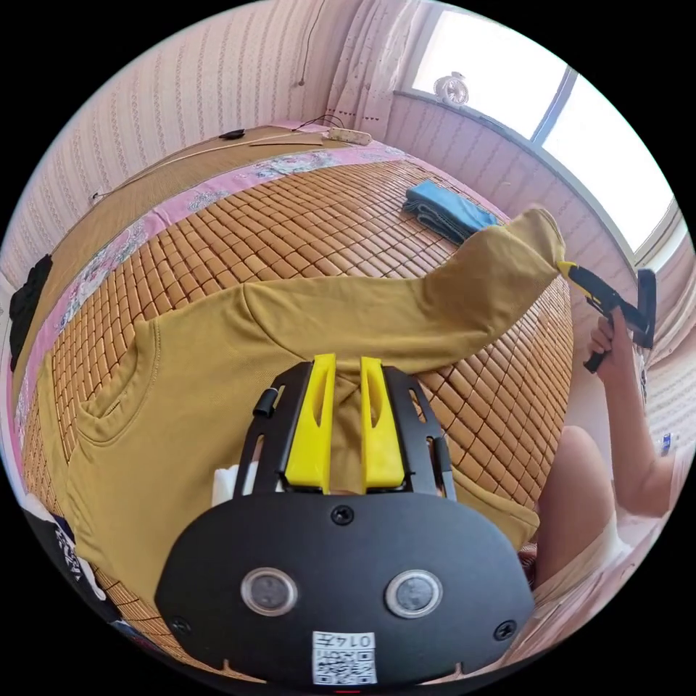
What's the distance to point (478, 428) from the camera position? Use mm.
201
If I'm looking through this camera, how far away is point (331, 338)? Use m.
0.204
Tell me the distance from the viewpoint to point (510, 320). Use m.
0.216
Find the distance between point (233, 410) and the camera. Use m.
0.165
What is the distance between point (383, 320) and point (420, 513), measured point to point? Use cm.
20.1
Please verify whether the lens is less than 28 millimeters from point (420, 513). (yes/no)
no
